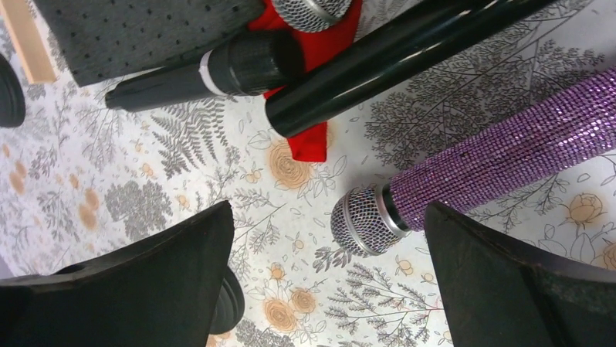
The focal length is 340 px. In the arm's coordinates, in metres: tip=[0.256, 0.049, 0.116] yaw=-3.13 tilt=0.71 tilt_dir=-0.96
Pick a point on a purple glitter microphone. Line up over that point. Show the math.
Purple glitter microphone: pixel (596, 115)
Going straight down, the gripper lands at: (397, 150)
Error right in the picture ≈ 0.106 m
Error up in the picture ≈ 0.037 m
Picture right, in the arm's axes = (cos(yaw), sin(yaw)) = (cos(-3.13), sin(-3.13)) = (-1.000, -0.012)
Picture up, in the arm's axes = (-sin(yaw), cos(yaw)) = (0.012, -1.000)
Move = error right × picture right + error up × picture up = 0.106 × (-1.000, -0.012) + 0.037 × (0.012, -1.000) = (-0.106, -0.038) m
New position = tip + move = (0.256, 0.049) + (-0.106, -0.038) = (0.150, 0.011) m
Distance to move = √((-0.106)² + (-0.038)²) = 0.113 m
Lined up to begin with (within 0.02 m)? 0.113 ≥ 0.02, so no
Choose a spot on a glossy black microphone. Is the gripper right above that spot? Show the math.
Glossy black microphone: pixel (475, 5)
Going straight down, the gripper lands at: (397, 150)
Error right in the picture ≈ 0.047 m
Error up in the picture ≈ 0.089 m
Picture right, in the arm's axes = (cos(yaw), sin(yaw)) = (cos(-3.13), sin(-3.13)) = (-1.000, -0.012)
Picture up, in the arm's axes = (-sin(yaw), cos(yaw)) = (0.012, -1.000)
Move = error right × picture right + error up × picture up = 0.047 × (-1.000, -0.012) + 0.089 × (0.012, -1.000) = (-0.046, -0.090) m
New position = tip + move = (0.256, 0.049) + (-0.046, -0.090) = (0.210, -0.041) m
Distance to move = √((-0.046)² + (-0.090)²) = 0.101 m
Lined up (within 0.02 m)? 0.101 ≥ 0.02, so no
